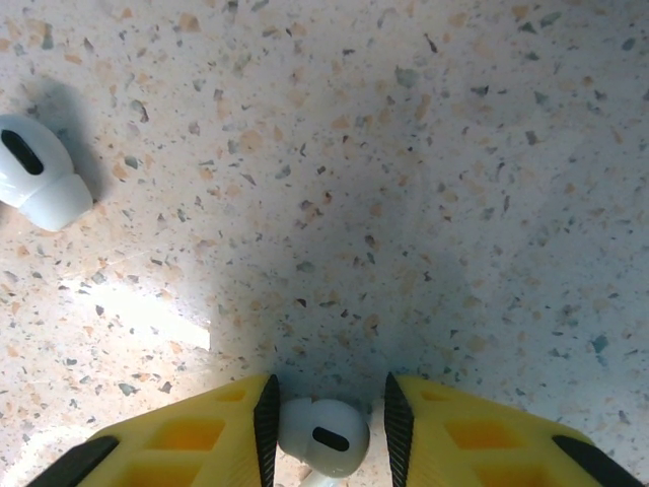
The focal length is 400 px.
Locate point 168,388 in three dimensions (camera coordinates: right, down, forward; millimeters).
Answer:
(-38, 34, 95)

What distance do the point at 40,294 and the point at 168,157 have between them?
4.6 centimetres

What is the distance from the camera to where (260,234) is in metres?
0.09

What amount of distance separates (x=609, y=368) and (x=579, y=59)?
6.7 cm

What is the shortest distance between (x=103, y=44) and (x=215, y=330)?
63 mm

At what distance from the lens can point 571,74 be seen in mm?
74

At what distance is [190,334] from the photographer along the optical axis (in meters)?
0.09

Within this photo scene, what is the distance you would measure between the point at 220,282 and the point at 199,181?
0.074ft

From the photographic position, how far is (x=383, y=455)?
9.7cm

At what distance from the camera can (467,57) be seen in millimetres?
75

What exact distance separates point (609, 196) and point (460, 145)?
32 mm

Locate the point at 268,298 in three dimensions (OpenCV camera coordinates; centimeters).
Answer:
(-1.3, 1.1, 8.8)

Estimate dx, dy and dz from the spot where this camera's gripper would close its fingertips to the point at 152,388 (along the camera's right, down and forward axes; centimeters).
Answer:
(-4.3, -0.1, 0.3)

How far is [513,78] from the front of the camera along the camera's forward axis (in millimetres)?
75

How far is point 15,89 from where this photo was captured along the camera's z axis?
0.261 ft

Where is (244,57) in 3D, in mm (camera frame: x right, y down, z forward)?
(-16, -37, 76)

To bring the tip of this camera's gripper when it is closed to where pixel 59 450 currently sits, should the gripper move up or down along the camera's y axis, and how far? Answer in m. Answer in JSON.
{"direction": "down", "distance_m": 0.018}

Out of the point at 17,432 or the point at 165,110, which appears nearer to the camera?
the point at 165,110

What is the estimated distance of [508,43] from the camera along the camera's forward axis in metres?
0.07

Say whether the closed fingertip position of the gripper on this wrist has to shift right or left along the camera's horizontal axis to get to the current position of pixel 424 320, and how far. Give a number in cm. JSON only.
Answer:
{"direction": "right", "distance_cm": 2.0}

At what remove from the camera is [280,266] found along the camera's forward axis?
0.09 meters

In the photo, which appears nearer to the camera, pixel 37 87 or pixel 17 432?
pixel 37 87

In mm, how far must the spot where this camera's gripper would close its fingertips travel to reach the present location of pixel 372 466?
23

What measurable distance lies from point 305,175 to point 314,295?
1.03 inches

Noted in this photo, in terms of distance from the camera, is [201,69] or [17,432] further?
[17,432]
